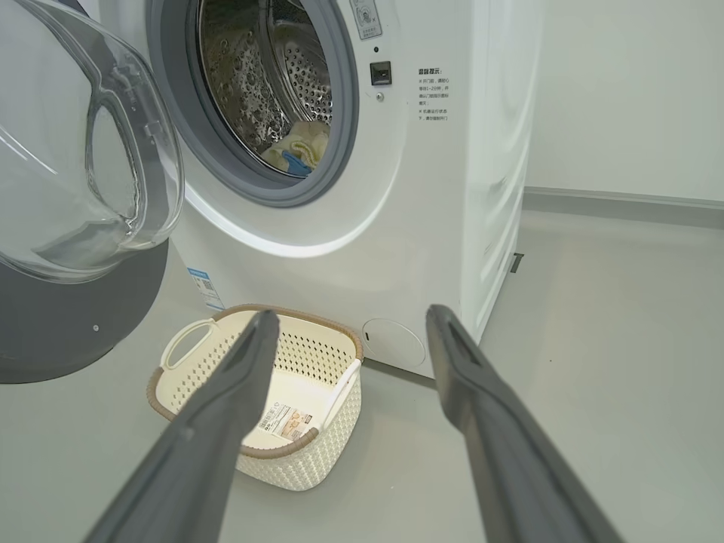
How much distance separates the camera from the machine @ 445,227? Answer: 40.7 cm
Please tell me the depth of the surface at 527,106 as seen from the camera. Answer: 57.2 cm
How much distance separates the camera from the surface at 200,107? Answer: 52.9 cm
